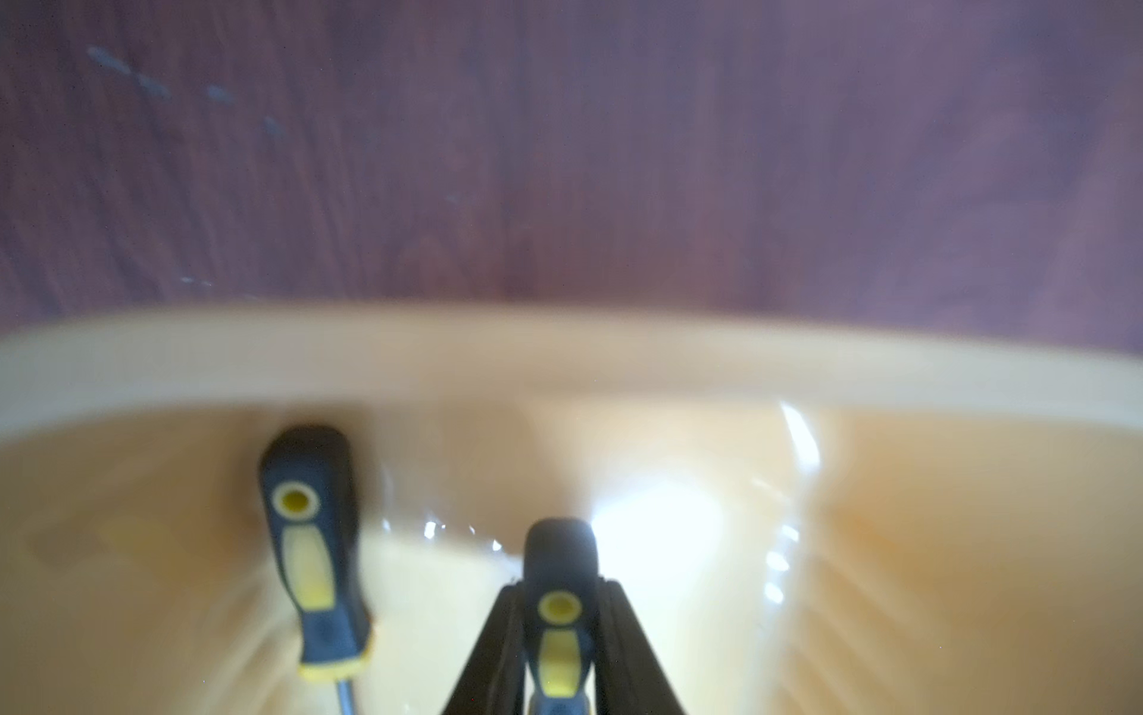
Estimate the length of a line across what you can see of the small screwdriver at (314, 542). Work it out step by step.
Physical size ≈ 6.4 cm
Opposite edges: (299, 426), (333, 682)
Size in pixels = √((333 − 299)² + (682 − 426)²) = 258 px
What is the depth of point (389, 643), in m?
0.110
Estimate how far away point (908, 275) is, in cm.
9.8
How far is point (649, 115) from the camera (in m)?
0.083
